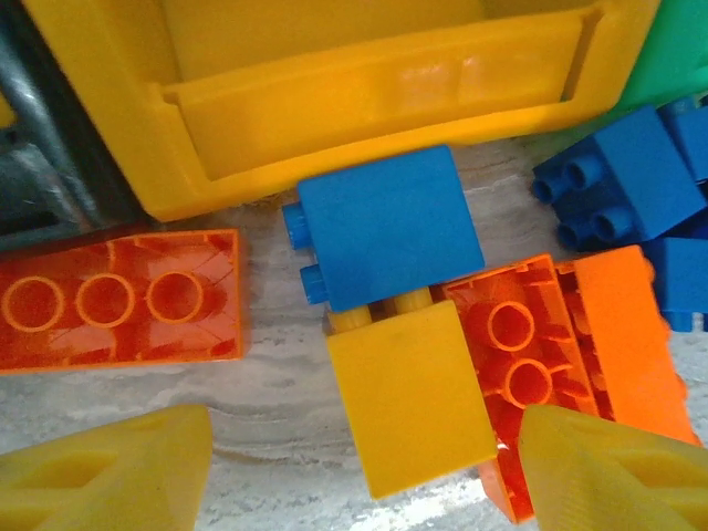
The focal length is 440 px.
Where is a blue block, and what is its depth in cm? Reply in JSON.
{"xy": [387, 226], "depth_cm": 10.2}
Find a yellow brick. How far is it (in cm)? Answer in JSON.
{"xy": [409, 387], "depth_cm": 10.0}
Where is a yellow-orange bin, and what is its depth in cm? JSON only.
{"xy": [219, 102], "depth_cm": 8.4}
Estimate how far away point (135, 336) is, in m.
0.11
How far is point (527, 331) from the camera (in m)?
0.11
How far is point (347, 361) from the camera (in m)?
0.10
